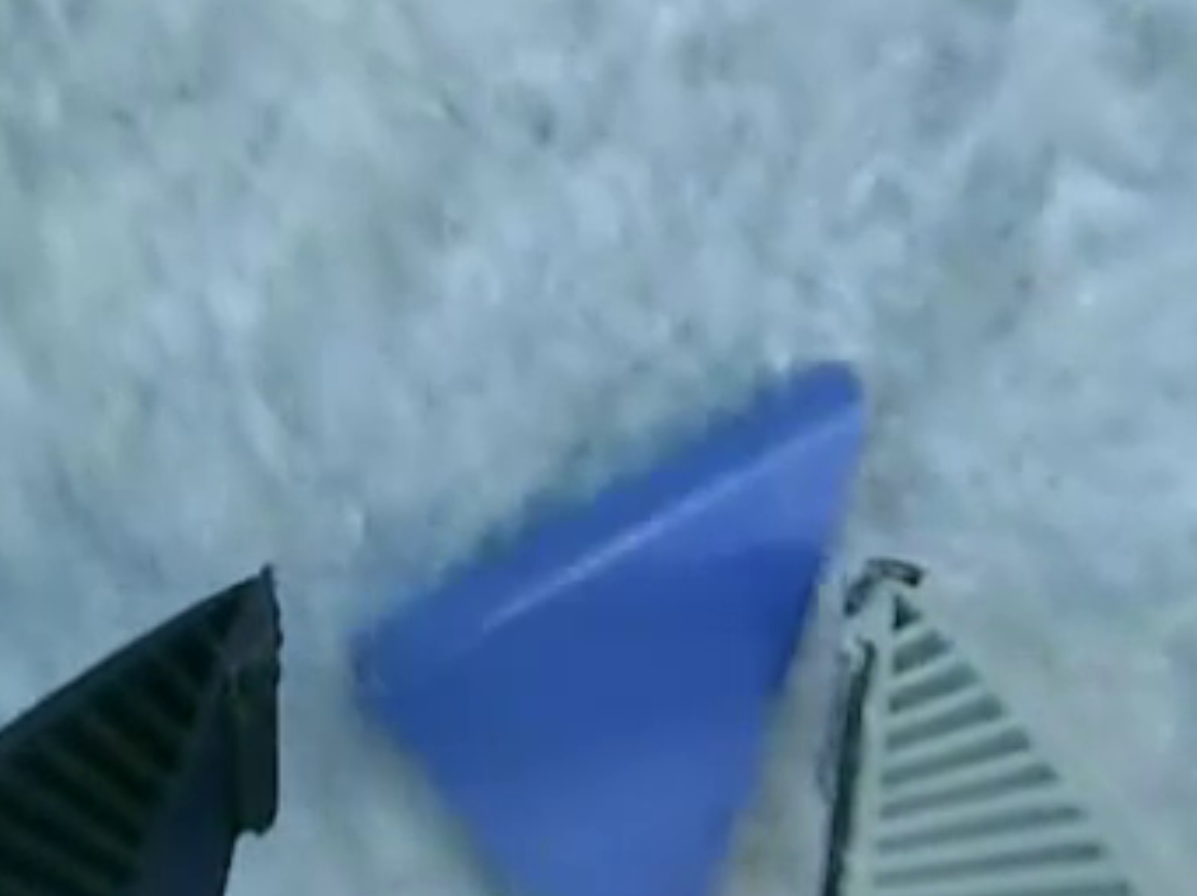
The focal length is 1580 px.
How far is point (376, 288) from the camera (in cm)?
12.2
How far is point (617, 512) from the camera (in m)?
0.12
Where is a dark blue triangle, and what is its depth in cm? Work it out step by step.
Position in the image: (617, 659)
Endpoints: (416, 598), (768, 715)
Span in pixels = √((768 - 416)² + (715 - 598)²) = 371 px
Real span ≈ 2.9 cm
Distance = focal length × real span / span in pixels = 1580 × 2.9 / 371 = 12.4 cm
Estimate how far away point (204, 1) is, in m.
0.11
